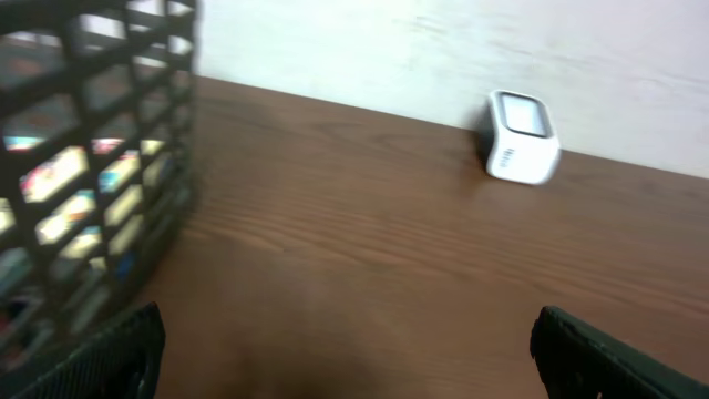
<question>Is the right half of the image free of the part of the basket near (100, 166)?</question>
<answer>yes</answer>
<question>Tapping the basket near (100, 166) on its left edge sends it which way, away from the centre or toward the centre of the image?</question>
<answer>toward the centre</answer>
